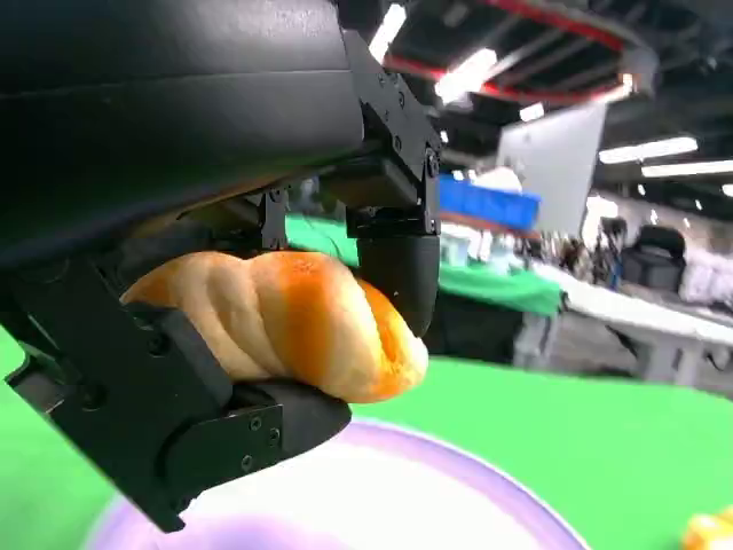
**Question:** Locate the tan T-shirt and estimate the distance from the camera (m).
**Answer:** no tan T-shirt in view

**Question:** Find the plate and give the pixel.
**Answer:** column 378, row 494

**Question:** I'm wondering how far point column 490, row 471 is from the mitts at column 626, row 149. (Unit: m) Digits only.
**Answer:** not in view

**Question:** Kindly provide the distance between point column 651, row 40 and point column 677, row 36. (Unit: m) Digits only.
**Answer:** 0.18

